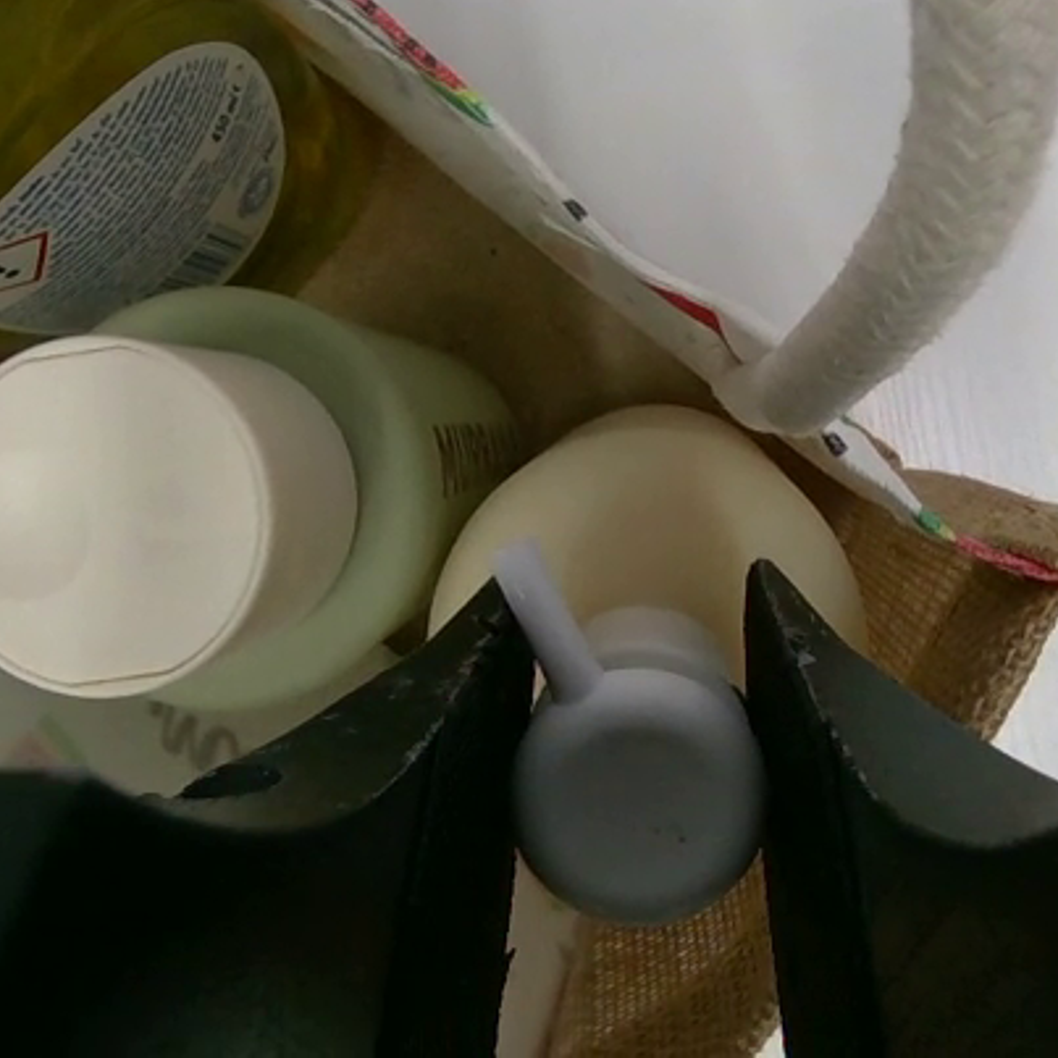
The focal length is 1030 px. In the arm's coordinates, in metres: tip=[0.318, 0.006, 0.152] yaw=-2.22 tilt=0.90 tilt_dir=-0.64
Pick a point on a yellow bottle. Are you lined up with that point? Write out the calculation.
Yellow bottle: pixel (74, 127)
Spot straight below the gripper: (642, 565)
Error right in the image ≈ -0.091 m
Error up in the image ≈ 0.069 m
Image right, in the arm's axes = (cos(yaw), sin(yaw)) = (cos(-2.22), sin(-2.22)) = (-0.605, -0.797)
Image up, in the arm's axes = (-sin(yaw), cos(yaw)) = (0.797, -0.605)
Move = error right * image right + error up * image up = -0.091 * (-0.605, -0.797) + 0.069 * (0.797, -0.605) = (0.110, 0.031) m
New position = tip + move = (0.318, 0.006) + (0.110, 0.031) = (0.428, 0.037) m
Distance to move = sqrt(0.110^2 + 0.031^2) = 0.114 m
Lined up (within 0.02 m)? 0.114 >= 0.02, so no
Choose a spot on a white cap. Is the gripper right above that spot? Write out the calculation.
White cap: pixel (145, 505)
Spot straight below the gripper: (642, 565)
Error right in the image ≈ -0.064 m
Error up in the image ≈ 0.010 m
Image right, in the arm's axes = (cos(yaw), sin(yaw)) = (cos(-2.22), sin(-2.22)) = (-0.605, -0.797)
Image up, in the arm's axes = (-sin(yaw), cos(yaw)) = (0.797, -0.605)
Move = error right * image right + error up * image up = -0.064 * (-0.605, -0.797) + 0.010 * (0.797, -0.605) = (0.047, 0.045) m
New position = tip + move = (0.318, 0.006) + (0.047, 0.045) = (0.365, 0.051) m
Distance to move = sqrt(0.047^2 + 0.045^2) = 0.065 m
Lined up (within 0.02 m)? 0.065 >= 0.02, so no
